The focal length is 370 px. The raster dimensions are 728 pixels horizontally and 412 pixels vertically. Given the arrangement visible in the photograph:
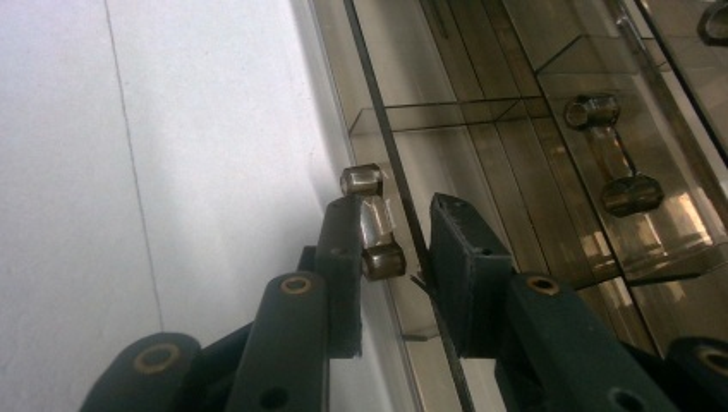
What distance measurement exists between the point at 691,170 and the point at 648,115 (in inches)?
0.66

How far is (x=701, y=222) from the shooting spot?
0.088 meters

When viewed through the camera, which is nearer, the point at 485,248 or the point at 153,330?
the point at 485,248

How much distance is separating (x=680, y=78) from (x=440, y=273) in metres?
0.072

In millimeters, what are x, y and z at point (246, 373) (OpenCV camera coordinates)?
(-16, 23, 50)

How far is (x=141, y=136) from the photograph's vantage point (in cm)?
11.2

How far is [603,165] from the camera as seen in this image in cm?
10.1

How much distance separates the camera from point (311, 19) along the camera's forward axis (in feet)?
0.469

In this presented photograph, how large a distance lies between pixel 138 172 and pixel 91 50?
4.3 cm

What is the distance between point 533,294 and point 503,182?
0.090 meters

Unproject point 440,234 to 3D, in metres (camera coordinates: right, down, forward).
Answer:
(0.018, 0.007, 0.088)

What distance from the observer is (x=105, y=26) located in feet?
0.390

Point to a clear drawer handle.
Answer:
[375, 222]

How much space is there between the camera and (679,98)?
8.7 centimetres

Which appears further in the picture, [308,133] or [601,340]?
[308,133]

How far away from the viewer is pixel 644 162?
9.6 cm

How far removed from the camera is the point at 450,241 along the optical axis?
0.270 feet

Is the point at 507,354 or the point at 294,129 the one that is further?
the point at 294,129
